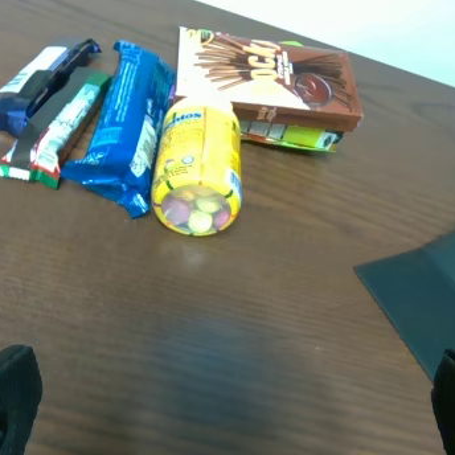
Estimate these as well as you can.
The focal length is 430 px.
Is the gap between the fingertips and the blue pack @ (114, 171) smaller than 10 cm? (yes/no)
no
